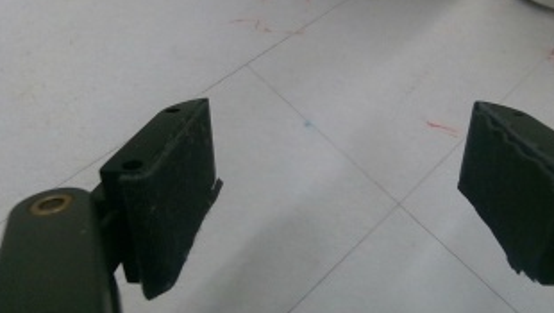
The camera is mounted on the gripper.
[request] I'd like to know the distance between pixel x=159, y=245 and pixel x=374, y=260. Measure in inches. Digits only.
[reply] 3.2
[request] For this image, determine the depth of pixel x=428, y=56. Measure in inches. Digits only.
[reply] 7.1
[request] How far is pixel x=519, y=213 from pixel x=476, y=0 (inches)? Digits only.
[reply] 6.4
[request] Not the pixel distance, the real one: how far is pixel x=202, y=251 from pixel x=236, y=6 (inches)? Digits only.
[reply] 5.0
[request] the depth at pixel x=159, y=245 (inches)? Digits only.
[reply] 3.3
[request] Tell me the distance from the viewpoint to pixel x=236, y=6. Measure in inches. Digits only.
[reply] 7.9
[request] Estimate the camera's range to pixel x=374, y=260. Measure in inches. Digits only.
[reply] 5.4
